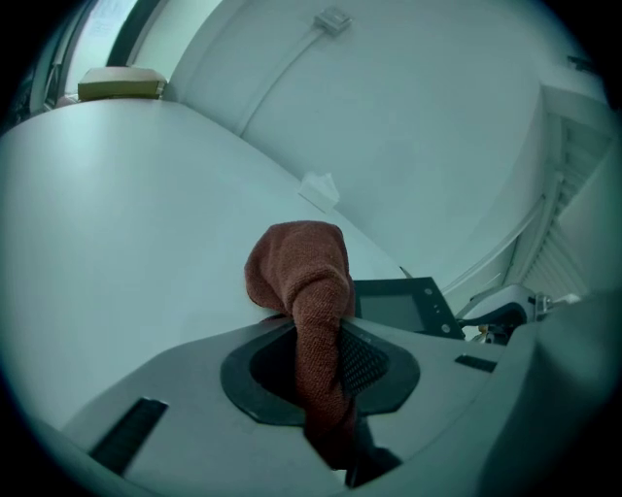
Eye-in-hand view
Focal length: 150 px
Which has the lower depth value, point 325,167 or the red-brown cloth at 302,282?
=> the red-brown cloth at 302,282
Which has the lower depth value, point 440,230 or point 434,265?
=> point 440,230
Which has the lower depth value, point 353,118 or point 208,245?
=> point 208,245
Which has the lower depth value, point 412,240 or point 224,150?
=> point 224,150
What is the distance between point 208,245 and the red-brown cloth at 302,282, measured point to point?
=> 10.4 centimeters
